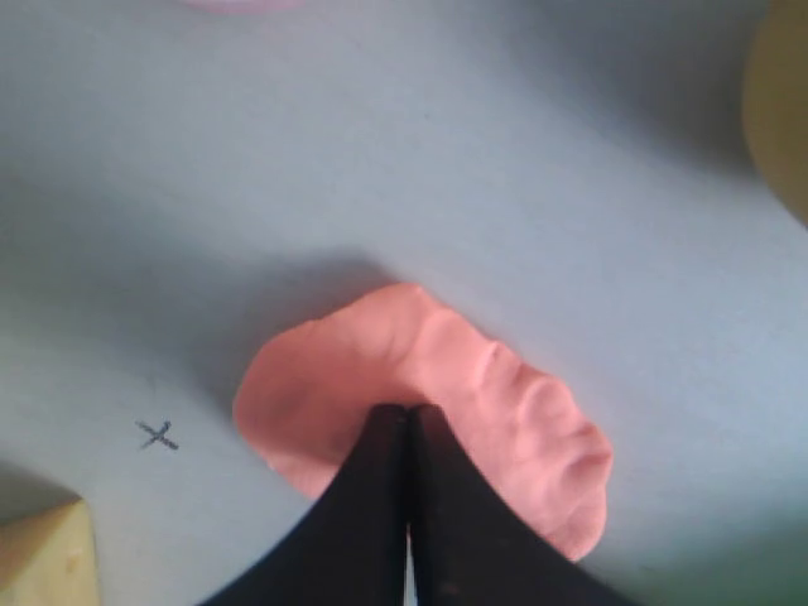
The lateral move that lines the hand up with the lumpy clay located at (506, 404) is 2.0 centimeters right.
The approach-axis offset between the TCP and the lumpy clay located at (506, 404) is 1.1 centimeters.
